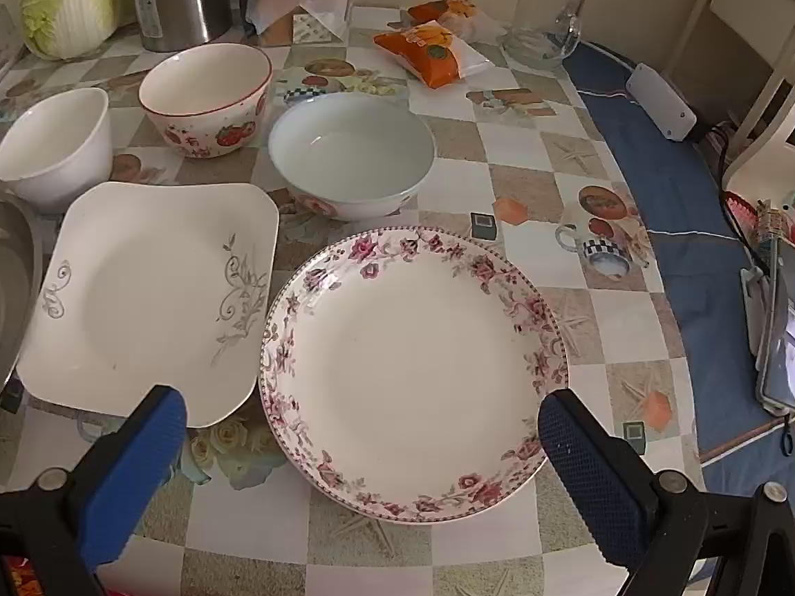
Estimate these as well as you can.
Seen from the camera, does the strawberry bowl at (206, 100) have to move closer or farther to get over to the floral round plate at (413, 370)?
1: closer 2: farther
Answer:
1: closer
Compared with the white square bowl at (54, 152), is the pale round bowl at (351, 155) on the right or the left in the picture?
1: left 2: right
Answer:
2: right
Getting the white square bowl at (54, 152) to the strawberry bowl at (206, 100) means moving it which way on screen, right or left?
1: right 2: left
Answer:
1: right
